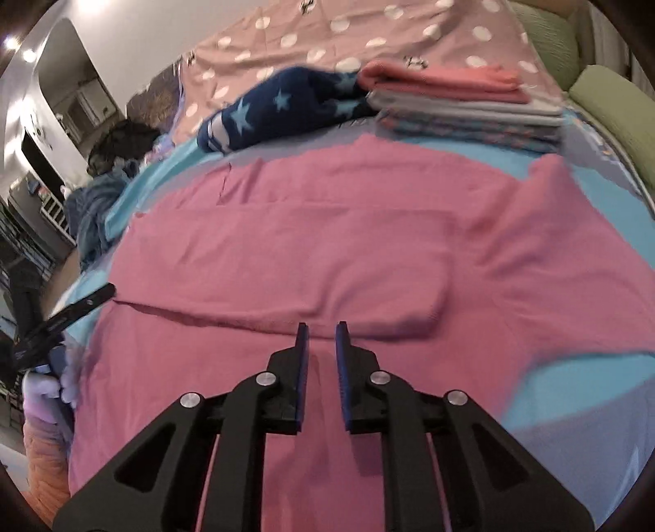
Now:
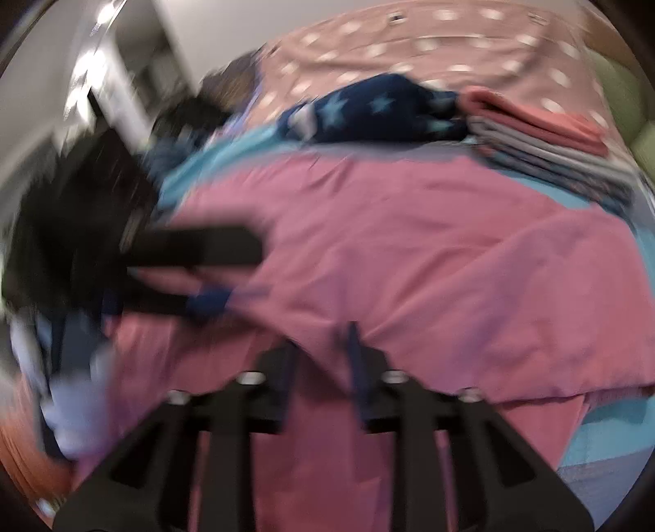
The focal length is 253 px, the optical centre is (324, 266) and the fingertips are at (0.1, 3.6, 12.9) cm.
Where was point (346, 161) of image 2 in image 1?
[255, 165]
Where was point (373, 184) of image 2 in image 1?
[280, 182]
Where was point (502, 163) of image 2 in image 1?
[408, 131]
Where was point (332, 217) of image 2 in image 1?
[244, 226]
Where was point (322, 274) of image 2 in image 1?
[242, 283]
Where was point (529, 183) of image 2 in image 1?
[438, 145]
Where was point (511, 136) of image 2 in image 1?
[413, 102]
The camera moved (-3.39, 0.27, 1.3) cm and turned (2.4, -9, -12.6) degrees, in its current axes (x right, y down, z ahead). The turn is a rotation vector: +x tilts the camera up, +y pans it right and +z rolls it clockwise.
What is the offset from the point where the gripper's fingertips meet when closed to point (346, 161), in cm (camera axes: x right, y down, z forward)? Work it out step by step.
Same point in image 1: (255, 165)
Lens distortion: too large to triangulate
Depth by eye ≈ 26.5 cm
Right of the camera ≈ 2.5 cm
Down from the camera ≈ -11.7 cm
Offset = (right, down, depth) - fingertips = (2.5, -11.7, 26.5) - (0.1, 3.6, 12.9) = (2.4, -15.3, 13.6) cm
Between the fingers? no
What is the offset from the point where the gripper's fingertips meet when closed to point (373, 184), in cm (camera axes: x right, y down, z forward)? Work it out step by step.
Same point in image 1: (280, 182)
Lens distortion: too large to triangulate
Depth by eye ≈ 22.2 cm
Right of the camera ≈ 4.6 cm
Down from the camera ≈ -7.6 cm
Offset = (right, down, depth) - fingertips = (4.6, -7.6, 22.2) - (0.1, 3.6, 12.9) = (4.5, -11.2, 9.3) cm
Between the fingers? no
